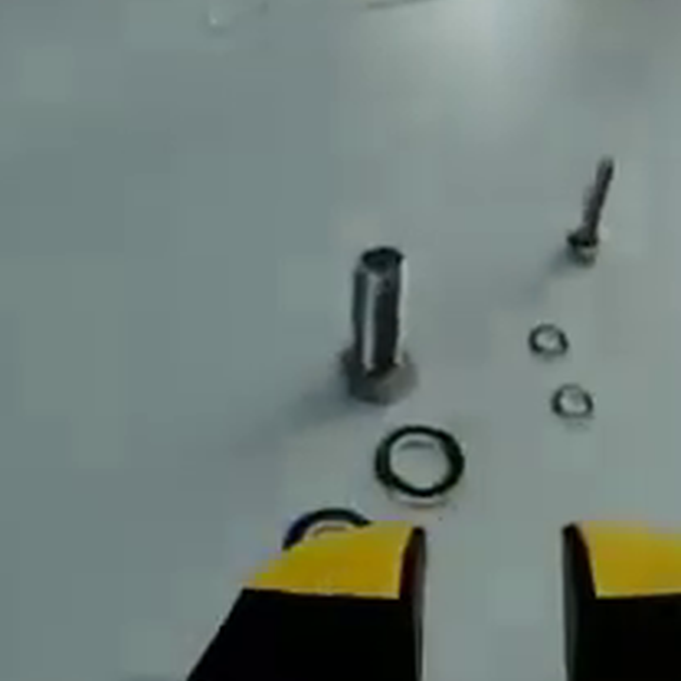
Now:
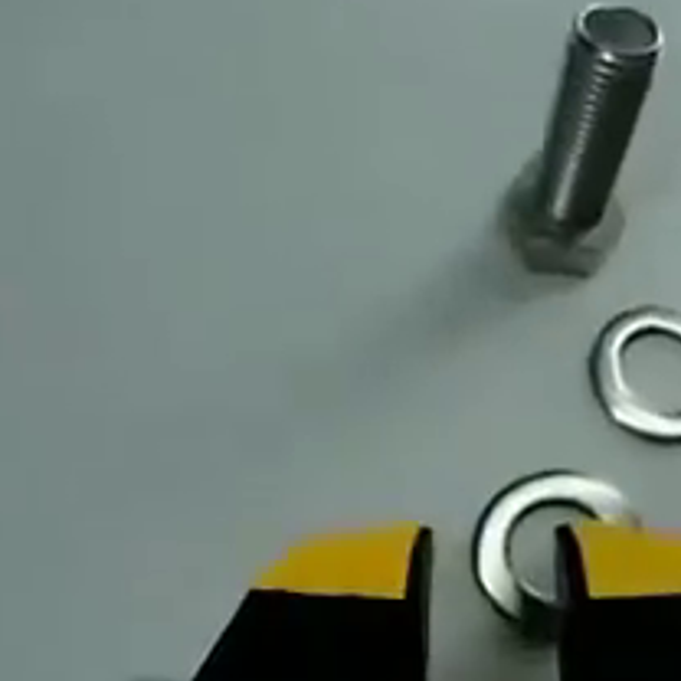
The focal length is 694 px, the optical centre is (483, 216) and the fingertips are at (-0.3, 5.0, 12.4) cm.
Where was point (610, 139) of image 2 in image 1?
[385, 325]
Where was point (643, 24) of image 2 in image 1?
[395, 259]
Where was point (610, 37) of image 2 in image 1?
[377, 268]
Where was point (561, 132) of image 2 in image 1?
[358, 319]
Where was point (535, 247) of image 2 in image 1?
[354, 382]
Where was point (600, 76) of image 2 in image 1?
[372, 290]
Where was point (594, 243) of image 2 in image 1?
[393, 383]
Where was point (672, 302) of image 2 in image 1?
[440, 425]
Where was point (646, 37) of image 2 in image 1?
[395, 268]
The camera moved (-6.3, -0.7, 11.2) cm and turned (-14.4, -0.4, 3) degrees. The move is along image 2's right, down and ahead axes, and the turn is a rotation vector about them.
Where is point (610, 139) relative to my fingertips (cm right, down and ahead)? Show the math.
In image 1: (385, 325)
Lens distortion: small
Without the rotation = (385, 325) rotated by (14.4, 0.4, -3) degrees = (392, 154)
Disparity in x = 392 - 610 = -218 px
Pixels from centre = 392 - 483 = -91 px
Depth = (focal length * move right - pixels from centre * move ahead) / disparity = (694 * (-6.3) - (-91) * 11.2) / (-218) = (-4372.2 - (-1019.2)) / (-218) = -3353 / (-218) = 15.4 cm
Right of the camera = (x - centre x) * depth / focal length = (610 - 483) * 15.4 / 694 = 2.8 cm
Down from the camera = (y - centre y) * depth / focal length = (139 - 216) * 15.4 / 694 = -1.7 cm
Offset = (right, down, depth) - fingertips = (2.8, -1.7, 15.4) - (-0.3, 5.0, 12.4) = (3.1, -6.7, 3.0) cm
Between the fingers? no
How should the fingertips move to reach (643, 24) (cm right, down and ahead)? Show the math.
In image 1: (395, 259)
Lens distortion: small
Without the rotation = (395, 259) rotated by (14.4, 0.4, -3) degrees = (396, 88)
Disparity in x = 396 - 643 = -247 px
Pixels from centre = 396 - 483 = -87 px
Depth = (focal length * move right - pixels from centre * move ahead) / disparity = (694 * (-6.3) - (-87) * 11.2) / (-247) = (-4372.2 - (-974.4)) / (-247) = -3397.8 / (-247) = 13.8 cm
Right of the camera ~ 3.3 cm
Down from the camera ~ -4.0 cm
Offset = (right, down, depth) - fingertips = (3.3, -4.0, 13.8) - (-0.3, 5.0, 12.4) = (3.6, -9.0, 1.4) cm
Between the fingers? no
